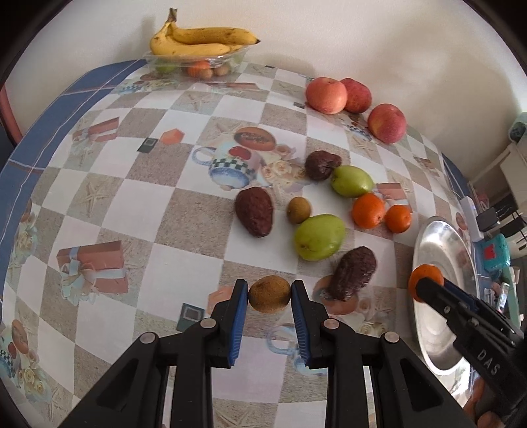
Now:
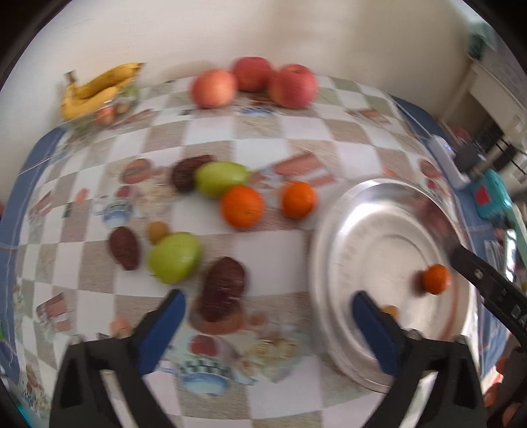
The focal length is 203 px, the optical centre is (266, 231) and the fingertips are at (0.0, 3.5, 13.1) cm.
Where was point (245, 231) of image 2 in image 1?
[360, 231]
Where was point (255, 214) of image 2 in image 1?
[379, 220]
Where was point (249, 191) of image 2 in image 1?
[379, 200]
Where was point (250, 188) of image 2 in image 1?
[379, 199]
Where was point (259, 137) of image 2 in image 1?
[366, 157]
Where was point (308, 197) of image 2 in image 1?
[409, 220]
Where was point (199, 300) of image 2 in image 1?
[327, 280]
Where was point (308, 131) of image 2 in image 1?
[396, 166]
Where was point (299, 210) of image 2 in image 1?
[402, 227]
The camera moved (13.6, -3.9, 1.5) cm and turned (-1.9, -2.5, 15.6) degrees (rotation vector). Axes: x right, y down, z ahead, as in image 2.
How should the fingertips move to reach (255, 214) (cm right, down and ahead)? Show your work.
Same point in image 1: (379, 220)
Lens distortion: too large to triangulate
Estimated depth ≈ 17.9 cm
Right of the camera = (x - centre x) × depth / focal length = (255 - 266) × 17.9 / 203 = -1.0 cm
Down from the camera = (y - centre y) × depth / focal length = (214 - 231) × 17.9 / 203 = -1.5 cm
From the fingertips = (right, down, depth) - fingertips = (-1.0, -1.5, 17.9) - (0.0, 3.5, 13.1) = (-1.0, -5.0, 4.8) cm
Between the fingers? no
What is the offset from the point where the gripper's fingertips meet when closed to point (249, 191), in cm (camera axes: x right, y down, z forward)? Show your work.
Same point in image 1: (379, 200)
Lens distortion: too large to triangulate
Estimated depth ≈ 17.8 cm
Right of the camera = (x - centre x) × depth / focal length = (249 - 266) × 17.8 / 203 = -1.5 cm
Down from the camera = (y - centre y) × depth / focal length = (191 - 231) × 17.8 / 203 = -3.5 cm
From the fingertips = (right, down, depth) - fingertips = (-1.5, -3.5, 17.8) - (0.0, 3.5, 13.1) = (-1.5, -7.0, 4.7) cm
Between the fingers? no
